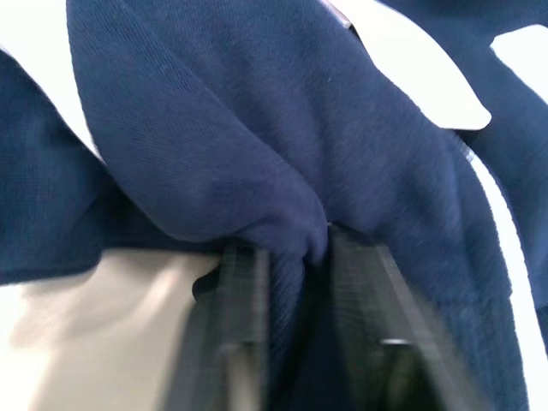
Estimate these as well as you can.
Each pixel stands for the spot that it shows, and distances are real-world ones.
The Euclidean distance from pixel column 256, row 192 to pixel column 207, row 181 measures 1.1 centimetres.
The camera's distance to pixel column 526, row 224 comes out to 9.7 centimetres.
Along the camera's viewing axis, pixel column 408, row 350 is 5.5 centimetres out.
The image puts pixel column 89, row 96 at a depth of 7.3 centimetres.
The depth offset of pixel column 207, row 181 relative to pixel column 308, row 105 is -2.2 centimetres.
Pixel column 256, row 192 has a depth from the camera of 7.5 centimetres.
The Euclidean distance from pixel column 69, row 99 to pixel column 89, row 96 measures 0.5 centimetres.
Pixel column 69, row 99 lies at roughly 7.3 centimetres from the camera.
